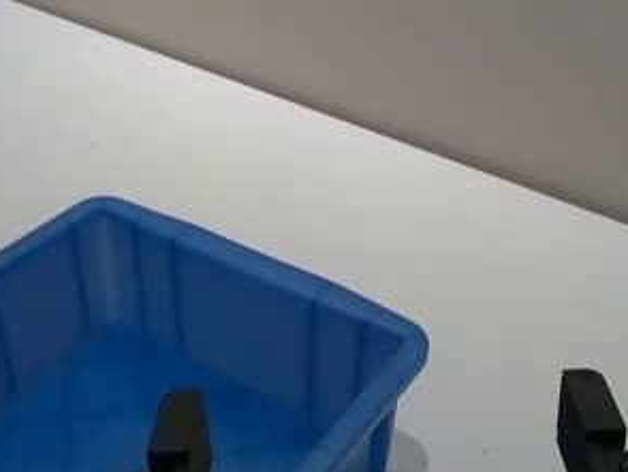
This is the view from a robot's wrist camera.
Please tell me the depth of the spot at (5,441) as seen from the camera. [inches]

14.3 inches

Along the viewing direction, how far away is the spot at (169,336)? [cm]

40.9 centimeters

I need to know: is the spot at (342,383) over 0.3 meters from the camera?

Yes

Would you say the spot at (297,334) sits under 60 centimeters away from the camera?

Yes

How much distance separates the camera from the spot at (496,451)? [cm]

37.1 centimeters

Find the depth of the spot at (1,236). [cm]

49.7 centimeters

